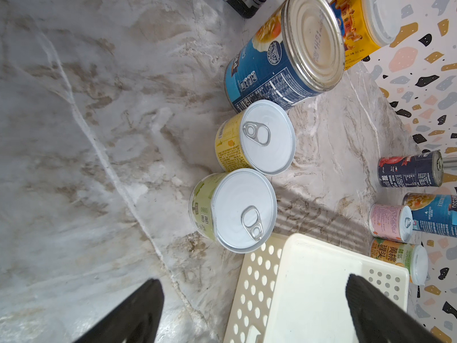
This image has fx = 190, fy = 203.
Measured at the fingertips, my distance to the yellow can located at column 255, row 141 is 0.129 m.
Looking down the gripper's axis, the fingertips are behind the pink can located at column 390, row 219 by 0.268 m.
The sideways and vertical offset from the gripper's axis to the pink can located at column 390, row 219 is 0.291 m right and 0.172 m down.
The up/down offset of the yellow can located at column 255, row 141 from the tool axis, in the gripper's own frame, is 0.032 m up.
